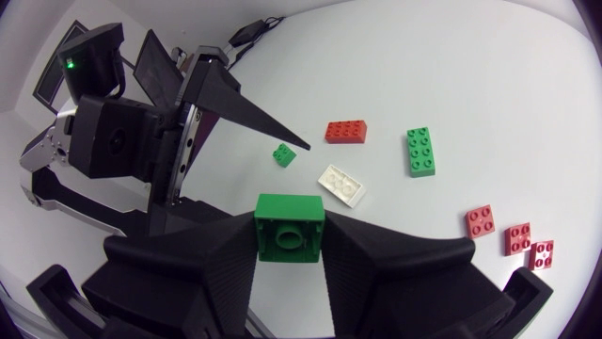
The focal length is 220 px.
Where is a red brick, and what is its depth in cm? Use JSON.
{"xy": [347, 132], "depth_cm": 31.7}
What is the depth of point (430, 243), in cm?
4.8
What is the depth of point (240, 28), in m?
1.121
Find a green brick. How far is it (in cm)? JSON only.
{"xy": [289, 226], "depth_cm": 9.8}
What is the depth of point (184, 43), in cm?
168.6
